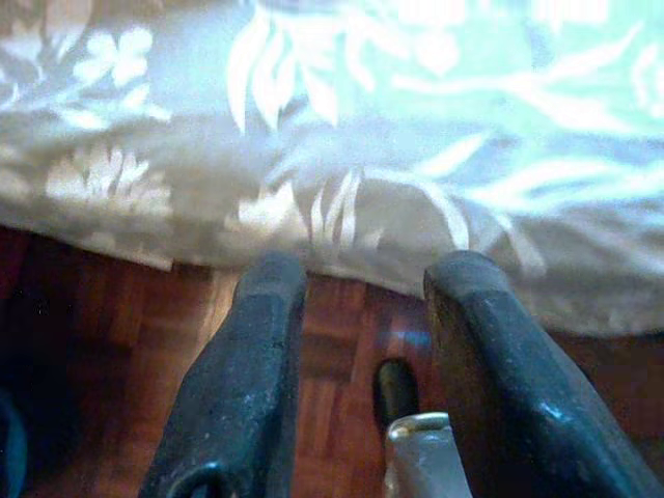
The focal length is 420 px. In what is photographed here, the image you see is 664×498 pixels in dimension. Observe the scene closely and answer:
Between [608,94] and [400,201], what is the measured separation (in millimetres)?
153

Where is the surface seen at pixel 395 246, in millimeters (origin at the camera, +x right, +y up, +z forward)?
(44, 2, 297)

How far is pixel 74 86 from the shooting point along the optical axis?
306 mm

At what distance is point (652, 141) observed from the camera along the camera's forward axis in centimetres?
26.8

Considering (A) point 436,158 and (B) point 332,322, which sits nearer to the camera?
(A) point 436,158

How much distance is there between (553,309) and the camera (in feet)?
1.08

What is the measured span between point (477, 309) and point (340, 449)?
69.8 centimetres

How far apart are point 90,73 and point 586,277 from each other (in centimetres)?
38.5

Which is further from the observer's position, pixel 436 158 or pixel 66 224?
pixel 66 224

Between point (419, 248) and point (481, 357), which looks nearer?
point (481, 357)

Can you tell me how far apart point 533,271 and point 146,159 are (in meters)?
0.29

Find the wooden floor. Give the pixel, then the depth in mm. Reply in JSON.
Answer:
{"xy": [114, 322], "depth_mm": 781}

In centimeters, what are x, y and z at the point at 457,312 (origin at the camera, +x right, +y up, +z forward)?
(2.3, -1.2, 7.7)

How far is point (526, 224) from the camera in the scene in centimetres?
27.9

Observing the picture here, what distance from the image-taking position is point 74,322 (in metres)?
0.80

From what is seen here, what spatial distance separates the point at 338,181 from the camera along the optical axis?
28.9cm

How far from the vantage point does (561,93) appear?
275 millimetres

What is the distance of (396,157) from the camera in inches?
11.18
